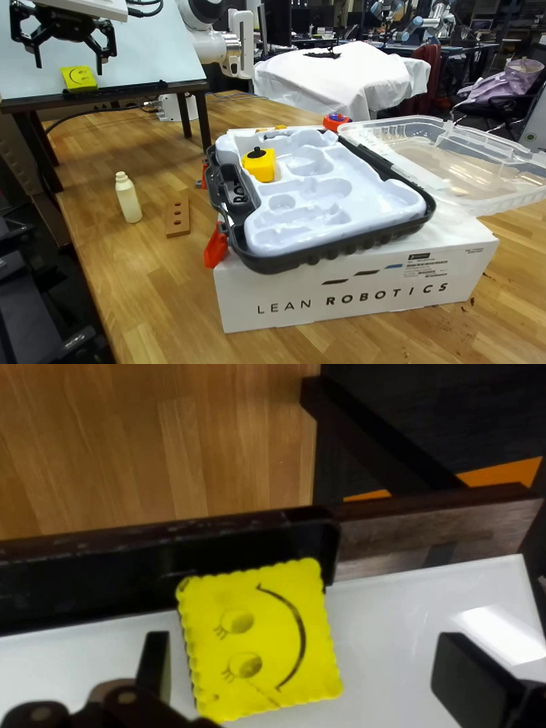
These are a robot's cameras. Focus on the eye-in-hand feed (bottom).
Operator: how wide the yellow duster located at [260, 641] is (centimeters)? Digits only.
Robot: 5.1
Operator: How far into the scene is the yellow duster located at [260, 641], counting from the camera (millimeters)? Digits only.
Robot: 168
